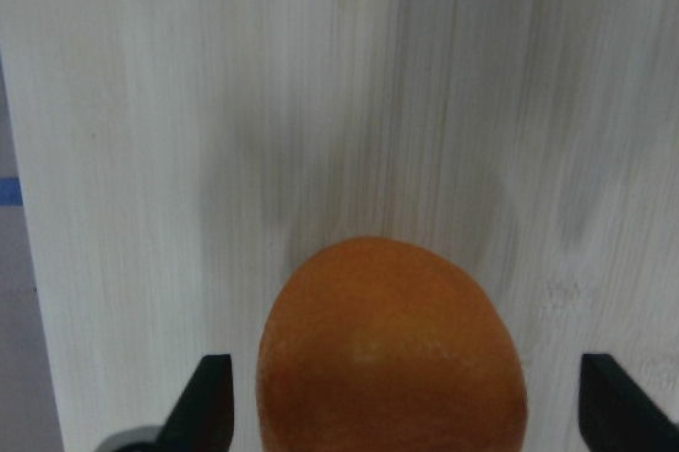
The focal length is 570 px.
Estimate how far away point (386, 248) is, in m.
0.164
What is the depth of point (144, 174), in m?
0.174
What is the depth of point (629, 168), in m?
0.181
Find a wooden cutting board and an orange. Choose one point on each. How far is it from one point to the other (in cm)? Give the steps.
Wooden cutting board: at (265, 66), depth ~ 16.5 cm
Orange: at (387, 359), depth ~ 12.7 cm
Offset across the image ~ 8.0 cm
Depth offset = 16.5 - 12.7 = 3.8 cm
Distance = sqrt(offset across the image**2 + depth offset**2) = sqrt(8.0**2 + 3.8**2) = 8.9 cm
